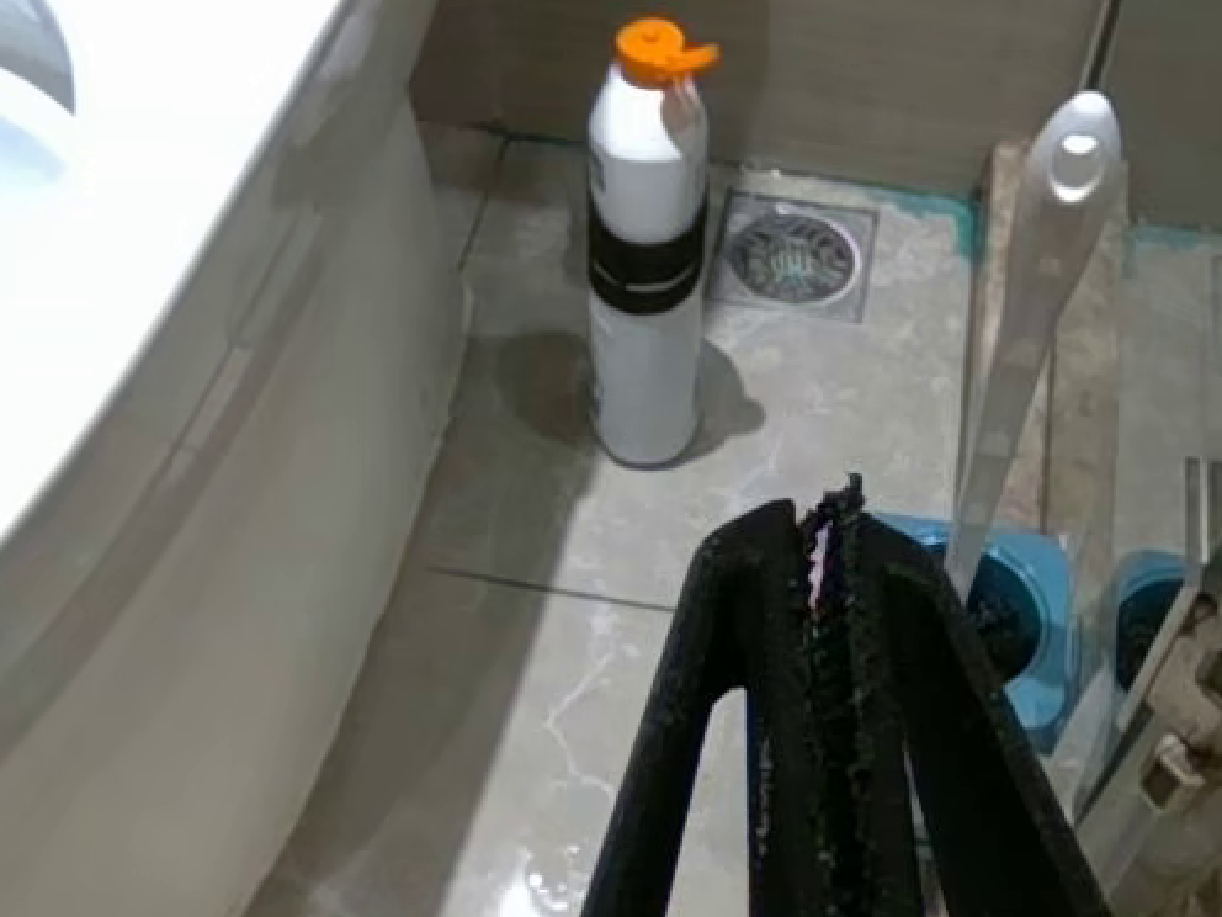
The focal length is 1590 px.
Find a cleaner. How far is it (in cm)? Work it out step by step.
Pixel: (651, 124)
Edge pixels: (586, 238), (707, 244)
Size in pixels = sqrt((707 - 586)^2 + (244 - 238)^2) = 121 px
Actual size: about 6.1 cm
Depth = focal length * actual size / size in pixels = 1590 * 6.1 / 121 = 80.2 cm
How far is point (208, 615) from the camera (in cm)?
69.0
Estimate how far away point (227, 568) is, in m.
0.69
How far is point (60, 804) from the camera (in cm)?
61.7
